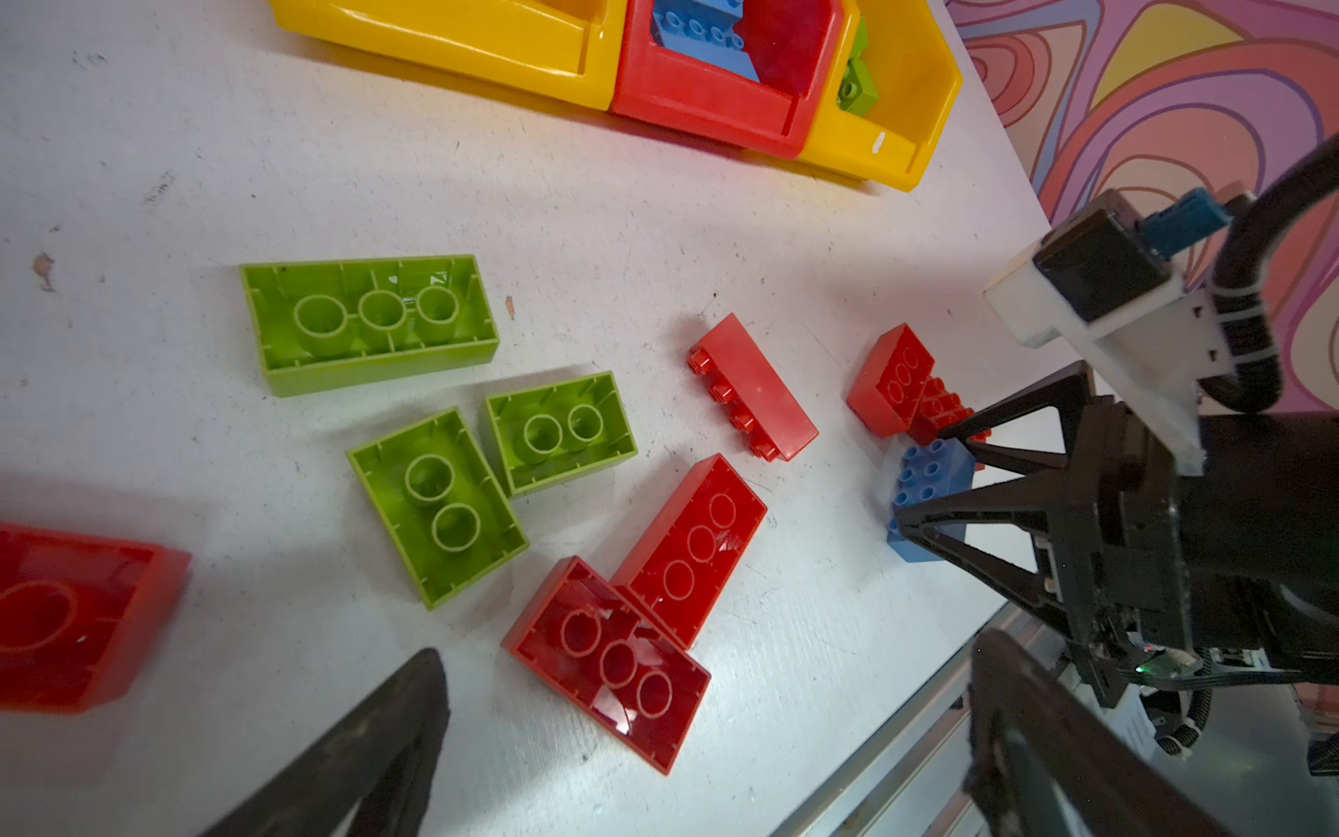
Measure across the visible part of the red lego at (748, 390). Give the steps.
True span ≈ 6.2 cm
Edge pixels: (707, 334), (796, 454)
Span in the image = √((796 − 707)² + (454 − 334)²) = 149 px
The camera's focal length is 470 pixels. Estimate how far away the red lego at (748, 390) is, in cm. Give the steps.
Depth = focal length × true span ÷ span in the image = 470 × 6.2 ÷ 149 = 19.6 cm
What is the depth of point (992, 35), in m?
0.637
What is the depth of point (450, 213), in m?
0.190
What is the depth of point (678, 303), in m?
0.236
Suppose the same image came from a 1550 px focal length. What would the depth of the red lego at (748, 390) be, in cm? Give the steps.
Depth = focal length × true span ÷ span in the image = 1550 × 6.2 ÷ 149 = 64.5 cm
